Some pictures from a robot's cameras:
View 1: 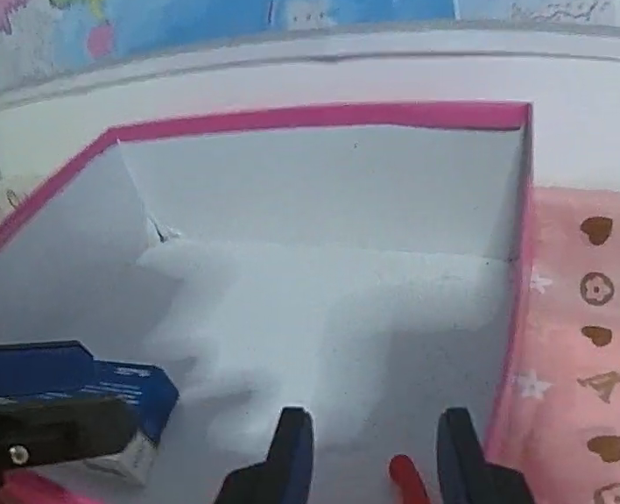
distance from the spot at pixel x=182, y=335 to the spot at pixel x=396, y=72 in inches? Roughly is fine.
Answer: roughly 8 in
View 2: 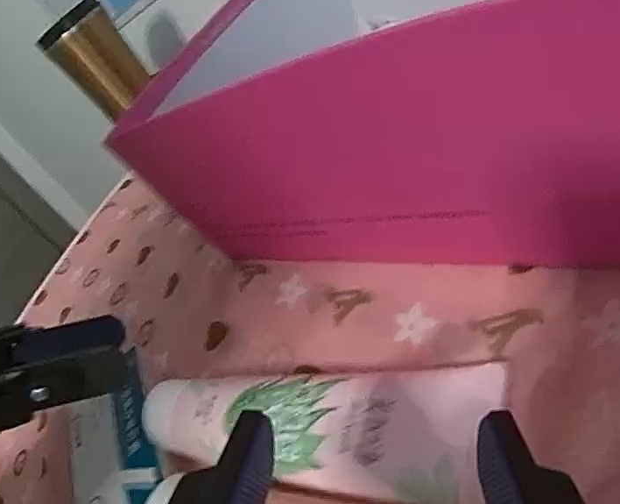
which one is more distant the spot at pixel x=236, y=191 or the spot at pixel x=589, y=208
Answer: the spot at pixel x=236, y=191
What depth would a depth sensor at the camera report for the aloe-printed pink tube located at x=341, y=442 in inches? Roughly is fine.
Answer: roughly 6 in
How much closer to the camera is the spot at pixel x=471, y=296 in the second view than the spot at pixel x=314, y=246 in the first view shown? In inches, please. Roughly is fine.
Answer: 7 in
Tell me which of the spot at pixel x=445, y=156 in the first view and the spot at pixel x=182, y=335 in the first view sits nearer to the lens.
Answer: the spot at pixel x=445, y=156 in the first view
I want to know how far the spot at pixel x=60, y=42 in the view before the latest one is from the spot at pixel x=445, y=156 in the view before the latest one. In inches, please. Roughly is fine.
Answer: roughly 13 in
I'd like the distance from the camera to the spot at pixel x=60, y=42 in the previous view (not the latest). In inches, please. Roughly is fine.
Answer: roughly 16 in
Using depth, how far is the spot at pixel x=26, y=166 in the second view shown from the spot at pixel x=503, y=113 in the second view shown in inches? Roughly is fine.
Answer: roughly 59 in
